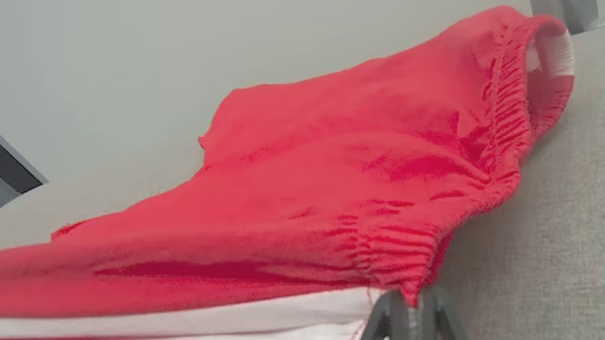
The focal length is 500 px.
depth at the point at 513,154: 17.7 cm
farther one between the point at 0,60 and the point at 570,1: the point at 0,60
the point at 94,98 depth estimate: 94.5 cm
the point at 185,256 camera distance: 16.1 cm
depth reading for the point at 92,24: 84.6 cm
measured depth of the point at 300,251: 13.7 cm
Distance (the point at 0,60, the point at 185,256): 93.7 cm
